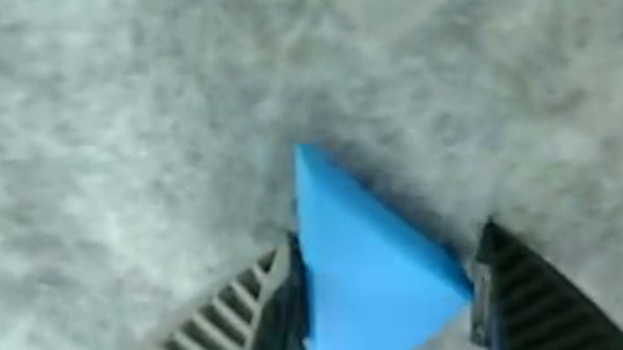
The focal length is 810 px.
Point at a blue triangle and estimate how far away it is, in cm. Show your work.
Pixel: (363, 271)
Edge pixels: (309, 287), (469, 278)
Apparent size = √((469 − 309)² + (287 − 278)²) = 160 px
Real size ≈ 2.3 cm
Distance from the camera = focal length × real size / apparent size = 810 × 2.3 / 160 = 11.6 cm
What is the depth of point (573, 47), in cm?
10.2
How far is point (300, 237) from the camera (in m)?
0.11
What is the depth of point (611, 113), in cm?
10.9
